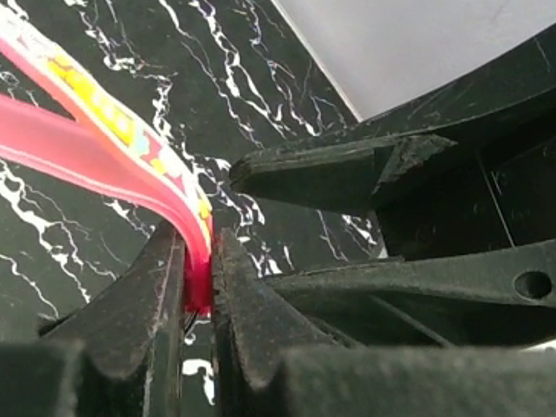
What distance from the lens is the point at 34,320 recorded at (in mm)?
409

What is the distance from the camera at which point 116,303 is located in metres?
0.089

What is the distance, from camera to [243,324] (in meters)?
0.082

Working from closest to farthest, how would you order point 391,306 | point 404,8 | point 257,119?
point 391,306 → point 257,119 → point 404,8

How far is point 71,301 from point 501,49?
0.504 metres

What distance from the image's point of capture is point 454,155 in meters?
0.215

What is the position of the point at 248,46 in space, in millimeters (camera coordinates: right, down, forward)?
(-32, -174, 633)

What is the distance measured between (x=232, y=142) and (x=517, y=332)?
419 mm

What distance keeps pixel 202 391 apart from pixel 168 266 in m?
0.414

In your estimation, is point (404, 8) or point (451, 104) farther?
point (404, 8)

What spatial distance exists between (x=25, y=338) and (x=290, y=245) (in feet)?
0.917

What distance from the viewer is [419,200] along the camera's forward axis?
0.235 metres

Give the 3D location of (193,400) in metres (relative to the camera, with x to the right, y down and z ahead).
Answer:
(-0.068, 0.152, 0.486)

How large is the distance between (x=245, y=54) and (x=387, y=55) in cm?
18.4

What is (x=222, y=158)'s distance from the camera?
567mm

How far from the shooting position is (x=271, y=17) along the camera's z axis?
26.39 inches

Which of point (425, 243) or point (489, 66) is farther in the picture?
point (425, 243)

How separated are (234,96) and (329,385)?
58.0 cm

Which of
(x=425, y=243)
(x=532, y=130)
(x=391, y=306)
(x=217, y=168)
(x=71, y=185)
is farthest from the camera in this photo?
(x=217, y=168)

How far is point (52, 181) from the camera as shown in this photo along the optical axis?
44.1 cm

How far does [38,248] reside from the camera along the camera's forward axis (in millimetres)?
422

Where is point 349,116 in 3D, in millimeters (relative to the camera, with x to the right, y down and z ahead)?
(84, -110, 726)
